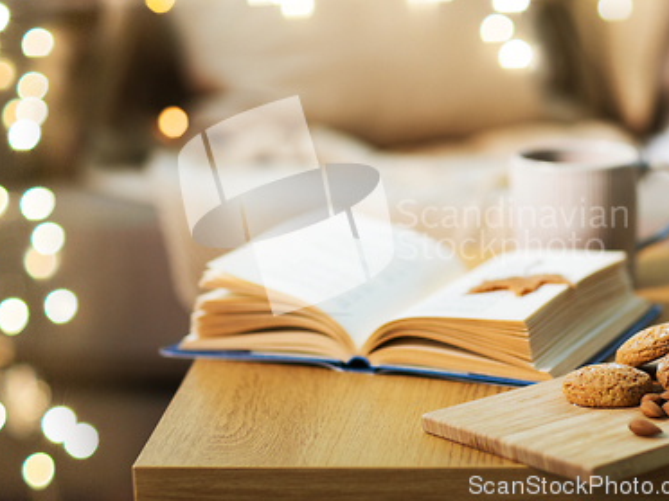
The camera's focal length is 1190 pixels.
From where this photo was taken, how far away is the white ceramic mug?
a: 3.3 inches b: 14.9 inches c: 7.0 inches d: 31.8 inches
d
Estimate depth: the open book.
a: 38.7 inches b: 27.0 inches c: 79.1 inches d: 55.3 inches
b
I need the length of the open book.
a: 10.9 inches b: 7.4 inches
a
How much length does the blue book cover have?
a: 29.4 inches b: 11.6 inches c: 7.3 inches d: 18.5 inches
b
